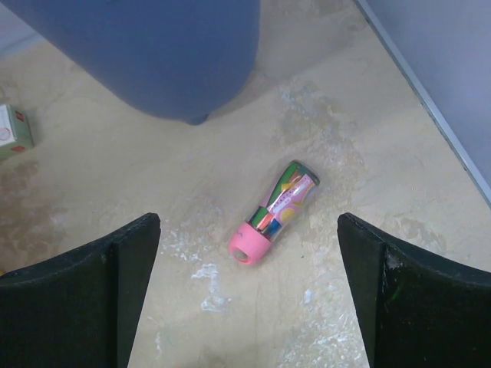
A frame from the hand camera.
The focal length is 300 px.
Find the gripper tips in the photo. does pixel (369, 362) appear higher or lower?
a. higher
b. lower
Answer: b
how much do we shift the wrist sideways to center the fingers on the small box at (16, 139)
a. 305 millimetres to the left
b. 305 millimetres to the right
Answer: a
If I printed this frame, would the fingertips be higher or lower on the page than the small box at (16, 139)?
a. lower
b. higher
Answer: a
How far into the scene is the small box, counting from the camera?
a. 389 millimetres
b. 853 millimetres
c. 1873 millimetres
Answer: a
